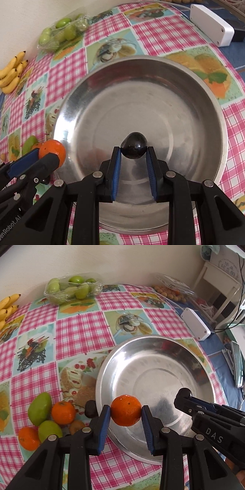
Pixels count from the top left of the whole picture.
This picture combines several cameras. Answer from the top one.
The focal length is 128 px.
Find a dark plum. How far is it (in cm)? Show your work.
Pixel: (134, 148)
Edge pixels: (125, 157), (143, 135)
Size in the image = sqrt((143 - 125)^2 + (157 - 135)^2) = 28 px
Real size ≈ 2.7 cm
Depth = focal length * real size / size in the image = 128 * 2.7 / 28 = 12.3 cm
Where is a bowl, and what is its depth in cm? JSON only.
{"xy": [174, 79], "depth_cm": 16.3}
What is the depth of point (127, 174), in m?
0.158
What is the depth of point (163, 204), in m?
0.128
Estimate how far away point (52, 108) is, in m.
0.233
